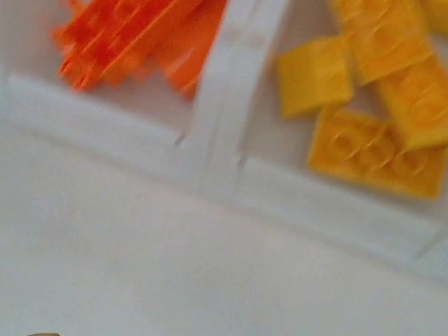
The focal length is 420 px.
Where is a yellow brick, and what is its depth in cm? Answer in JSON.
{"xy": [356, 151], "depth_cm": 20.5}
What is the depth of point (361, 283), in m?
0.23
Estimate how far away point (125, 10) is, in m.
0.20
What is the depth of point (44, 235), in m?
0.24
